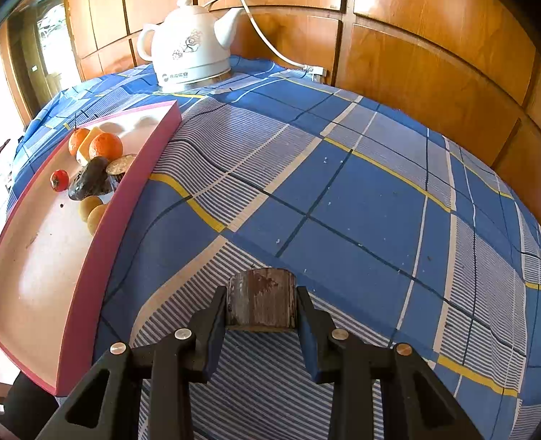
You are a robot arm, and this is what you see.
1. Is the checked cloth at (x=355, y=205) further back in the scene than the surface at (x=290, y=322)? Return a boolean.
True
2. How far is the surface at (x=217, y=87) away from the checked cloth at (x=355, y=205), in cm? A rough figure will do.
Around 31 cm, point to point.
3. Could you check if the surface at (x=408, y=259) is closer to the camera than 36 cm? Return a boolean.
True
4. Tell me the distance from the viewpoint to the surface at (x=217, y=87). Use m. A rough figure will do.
Estimated at 0.32 m.
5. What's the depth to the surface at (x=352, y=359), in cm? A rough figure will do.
Maybe 6 cm.
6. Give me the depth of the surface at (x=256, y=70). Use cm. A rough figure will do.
It's 40 cm away.
